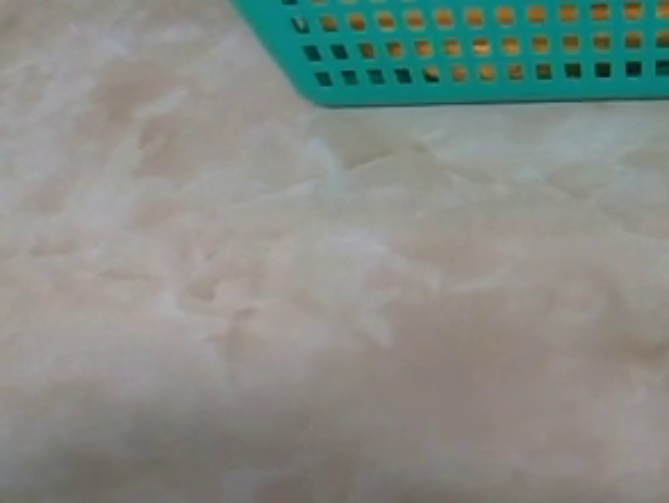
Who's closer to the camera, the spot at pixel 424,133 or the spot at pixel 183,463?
the spot at pixel 183,463
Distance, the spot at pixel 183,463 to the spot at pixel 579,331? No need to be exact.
13 centimeters
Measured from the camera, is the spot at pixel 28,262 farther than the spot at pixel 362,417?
yes
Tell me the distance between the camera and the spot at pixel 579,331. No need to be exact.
26 centimeters
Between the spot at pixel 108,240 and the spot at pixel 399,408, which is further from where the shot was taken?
the spot at pixel 108,240
